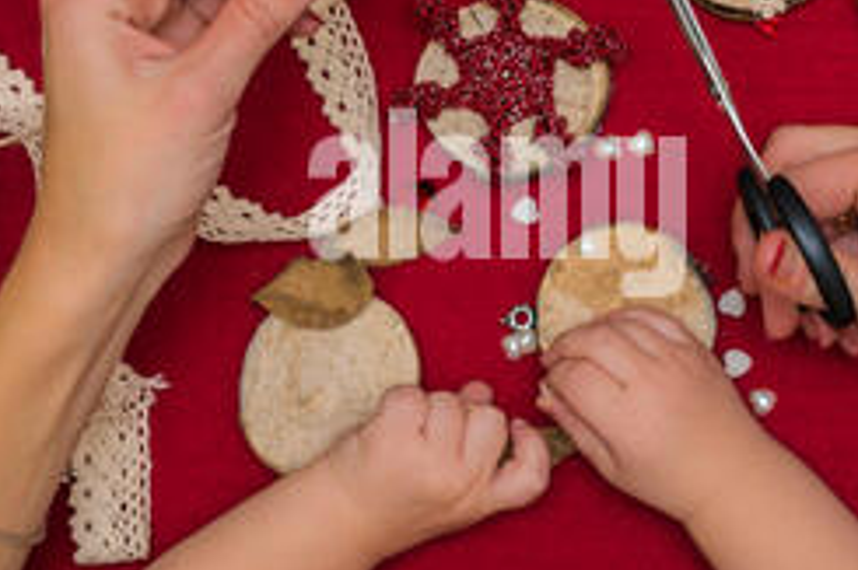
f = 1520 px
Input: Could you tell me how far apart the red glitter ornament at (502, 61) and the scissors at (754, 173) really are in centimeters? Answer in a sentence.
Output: The distance from the red glitter ornament at (502, 61) to the scissors at (754, 173) is 10.0 cm.
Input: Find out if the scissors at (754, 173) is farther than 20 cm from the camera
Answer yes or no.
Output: yes
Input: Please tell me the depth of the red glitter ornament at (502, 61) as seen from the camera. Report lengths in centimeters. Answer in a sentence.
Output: Looking through the camera, the red glitter ornament at (502, 61) is about 54.5 cm away.
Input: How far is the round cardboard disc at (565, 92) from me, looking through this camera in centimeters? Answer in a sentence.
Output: The distance from the camera to the round cardboard disc at (565, 92) comes out to 55.5 cm.
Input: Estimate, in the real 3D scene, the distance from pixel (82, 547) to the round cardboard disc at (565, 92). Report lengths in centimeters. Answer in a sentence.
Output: The estimated distance from the round cardboard disc at (565, 92) to pixel (82, 547) is 23.4 cm.
